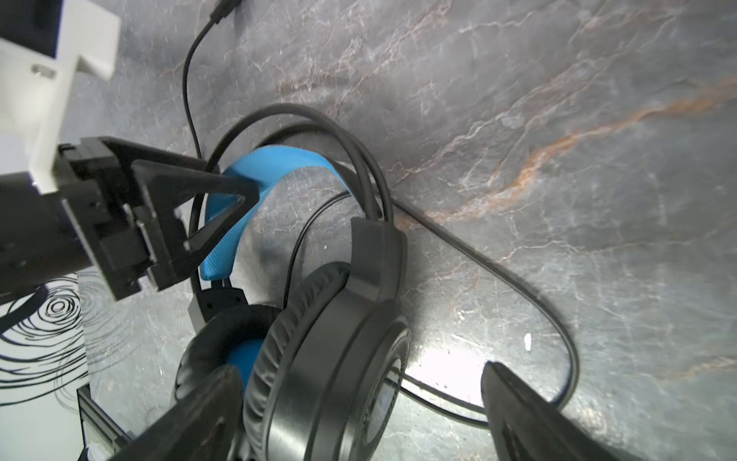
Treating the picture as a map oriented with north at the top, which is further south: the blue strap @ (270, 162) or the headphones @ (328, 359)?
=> the headphones
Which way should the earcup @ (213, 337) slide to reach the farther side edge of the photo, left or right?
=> right
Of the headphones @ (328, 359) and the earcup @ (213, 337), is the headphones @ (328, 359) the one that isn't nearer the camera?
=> no
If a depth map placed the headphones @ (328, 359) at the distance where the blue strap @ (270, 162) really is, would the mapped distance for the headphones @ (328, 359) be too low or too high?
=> too high
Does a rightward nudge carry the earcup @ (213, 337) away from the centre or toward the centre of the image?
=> toward the centre
